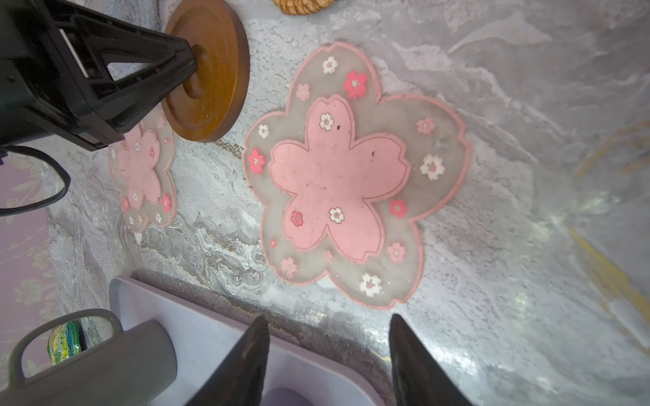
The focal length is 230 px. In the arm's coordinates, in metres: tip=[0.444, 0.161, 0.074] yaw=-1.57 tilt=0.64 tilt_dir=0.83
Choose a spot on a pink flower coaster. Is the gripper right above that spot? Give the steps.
Pink flower coaster: pixel (357, 162)
Spot straight below the gripper: (366, 279)
Offset right in the picture ≈ -0.006 m
Offset up in the picture ≈ 0.068 m
Picture right, in the arm's axes = (cos(yaw), sin(yaw)) = (cos(-1.57), sin(-1.57)) = (0.001, -1.000)
Picture up, in the arm's axes = (-sin(yaw), cos(yaw)) = (1.000, 0.001)
Move = offset right × picture right + offset up × picture up = -0.006 × (0.001, -1.000) + 0.068 × (1.000, 0.001) = (0.068, 0.006) m
Target = tip + move = (0.444, 0.161) + (0.068, 0.006) = (0.512, 0.167) m
Distance to move = √(0.068² + 0.006²) = 0.068 m
Lined up (within 0.02 m)? 0.068 ≥ 0.02, so no
